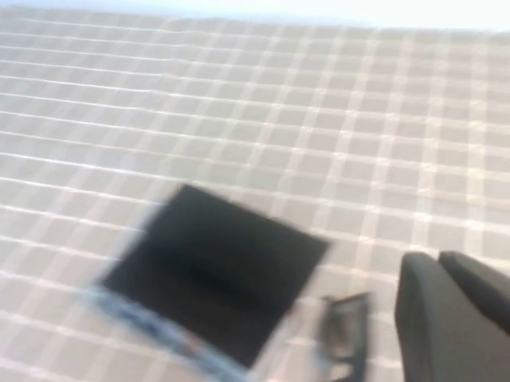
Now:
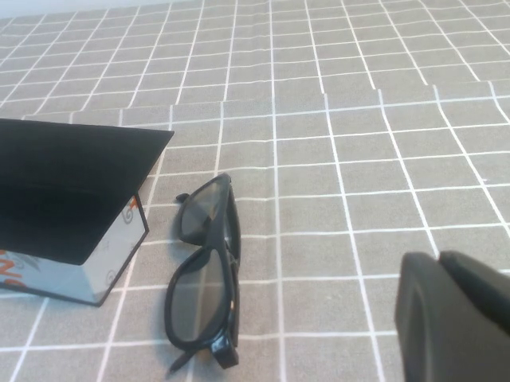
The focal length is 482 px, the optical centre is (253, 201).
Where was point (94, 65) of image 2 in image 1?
[256, 108]
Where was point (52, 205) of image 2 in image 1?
[230, 302]
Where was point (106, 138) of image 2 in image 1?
[273, 236]
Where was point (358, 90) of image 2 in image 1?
out of view
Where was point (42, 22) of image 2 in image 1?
[209, 35]
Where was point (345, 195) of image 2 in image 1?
hidden
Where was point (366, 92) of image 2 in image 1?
out of view
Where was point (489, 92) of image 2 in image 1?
out of view
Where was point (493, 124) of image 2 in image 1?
out of view
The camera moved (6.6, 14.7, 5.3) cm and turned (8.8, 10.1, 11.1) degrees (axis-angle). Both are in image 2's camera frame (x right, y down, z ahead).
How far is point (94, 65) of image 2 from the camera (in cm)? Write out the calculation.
In image 1: (256, 108)
Lens distortion: small
With the camera's turn undone = (256, 108) rotated by (-8.8, -10.1, -11.1) degrees = (160, 191)
Parallax in y = 191 - 65 = 126 px
Pixels from centre = 191 - 201 = -10 px
Depth = (focal length × move down - pixels from centre × move ahead) / parallax = (482 × 14.7 - (-10) × 5.3) / 126 = (7085.4 - (-53)) / 126 = 7138.4 / 126 = 56.7 cm
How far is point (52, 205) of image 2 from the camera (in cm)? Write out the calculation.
In image 1: (230, 302)
Lens distortion: small
With the camera's turn undone = (230, 302) rotated by (-8.8, -10.1, -11.1) degrees = (169, 397)
Parallax in y = 397 - 205 = 192 px
Pixels from centre = 397 - 201 = 196 px
Depth = (focal length × move down - pixels from centre × move ahead) / parallax = (482 × 14.7 - 196 × 5.3) / 192 = (7085.4 - 1038.8) / 192 = 6046.6 / 192 = 31.5 cm
